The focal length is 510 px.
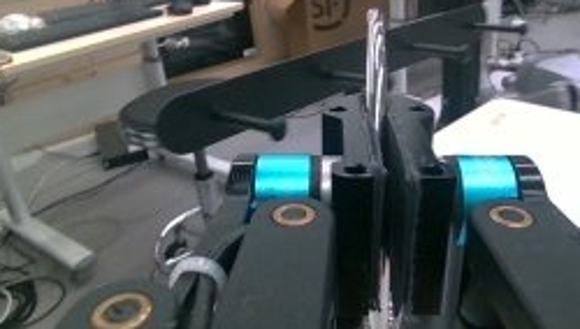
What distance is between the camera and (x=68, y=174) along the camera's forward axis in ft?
6.762

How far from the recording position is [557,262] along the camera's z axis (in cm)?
6.2

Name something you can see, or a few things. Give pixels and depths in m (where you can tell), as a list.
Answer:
- rack [302, 89]: 0.234 m
- key ring [374, 66]

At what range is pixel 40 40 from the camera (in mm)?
1297

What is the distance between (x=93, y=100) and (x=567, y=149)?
152.6 centimetres

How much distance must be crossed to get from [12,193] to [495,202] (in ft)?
5.767

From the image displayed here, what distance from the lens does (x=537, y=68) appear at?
184.2cm

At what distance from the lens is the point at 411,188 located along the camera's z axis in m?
0.083

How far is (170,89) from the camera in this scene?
1.227 meters

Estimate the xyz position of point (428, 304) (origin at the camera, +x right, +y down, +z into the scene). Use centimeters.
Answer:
(2.5, 2.5, 9.0)

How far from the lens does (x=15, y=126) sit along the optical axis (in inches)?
61.87

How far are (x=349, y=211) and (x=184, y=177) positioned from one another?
6.188 ft

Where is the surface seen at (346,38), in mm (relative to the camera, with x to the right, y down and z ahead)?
(300, -661, 2580)

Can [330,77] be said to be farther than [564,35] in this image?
No

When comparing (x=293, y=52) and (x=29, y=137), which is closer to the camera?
(x=29, y=137)

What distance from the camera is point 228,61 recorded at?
2813 millimetres

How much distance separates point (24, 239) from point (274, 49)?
165.3cm

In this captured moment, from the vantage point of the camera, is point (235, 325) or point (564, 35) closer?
point (235, 325)
